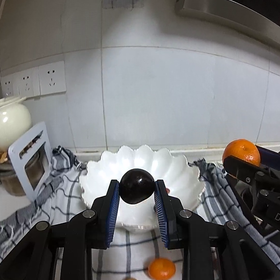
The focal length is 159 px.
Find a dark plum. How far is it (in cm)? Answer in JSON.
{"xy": [136, 186], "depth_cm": 11.2}
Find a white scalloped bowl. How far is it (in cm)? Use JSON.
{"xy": [113, 162], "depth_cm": 43.9}
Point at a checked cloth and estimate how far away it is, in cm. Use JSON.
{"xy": [56, 200], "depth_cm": 33.6}
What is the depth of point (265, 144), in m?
0.53
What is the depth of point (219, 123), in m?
0.48
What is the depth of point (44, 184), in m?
0.36
